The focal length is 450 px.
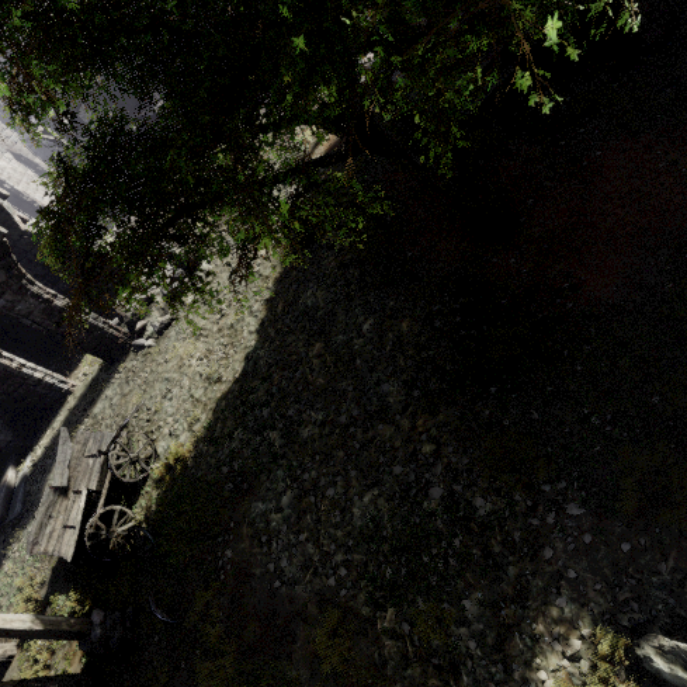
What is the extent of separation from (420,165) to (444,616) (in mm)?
7026

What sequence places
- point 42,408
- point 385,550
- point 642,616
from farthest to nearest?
point 42,408 > point 385,550 > point 642,616

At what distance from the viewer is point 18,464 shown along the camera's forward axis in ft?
48.3

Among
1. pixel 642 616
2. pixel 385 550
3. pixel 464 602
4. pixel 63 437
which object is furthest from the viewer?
pixel 63 437

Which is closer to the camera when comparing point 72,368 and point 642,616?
point 642,616

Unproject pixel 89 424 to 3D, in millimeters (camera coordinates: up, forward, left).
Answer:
(-2550, 13776, 7898)

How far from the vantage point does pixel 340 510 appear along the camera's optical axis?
26.2 ft

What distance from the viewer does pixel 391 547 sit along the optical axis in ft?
23.4

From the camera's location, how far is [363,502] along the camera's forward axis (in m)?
7.82

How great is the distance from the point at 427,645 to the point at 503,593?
131 centimetres

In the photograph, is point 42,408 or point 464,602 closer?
point 464,602

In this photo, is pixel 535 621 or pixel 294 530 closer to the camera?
pixel 535 621

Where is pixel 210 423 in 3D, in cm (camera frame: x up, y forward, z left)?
(-198, 1093, 329)

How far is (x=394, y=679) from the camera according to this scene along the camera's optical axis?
6.24m

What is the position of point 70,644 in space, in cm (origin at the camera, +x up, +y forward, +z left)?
(-683, 998, 619)

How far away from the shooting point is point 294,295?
11.6 meters

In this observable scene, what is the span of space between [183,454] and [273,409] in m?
2.72

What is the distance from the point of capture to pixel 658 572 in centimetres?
529

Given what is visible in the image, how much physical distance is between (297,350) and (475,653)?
22.2 feet

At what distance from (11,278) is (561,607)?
14382mm

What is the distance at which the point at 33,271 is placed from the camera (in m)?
15.5

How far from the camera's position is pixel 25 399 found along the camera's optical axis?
14964mm

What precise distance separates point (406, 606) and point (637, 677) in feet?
9.38
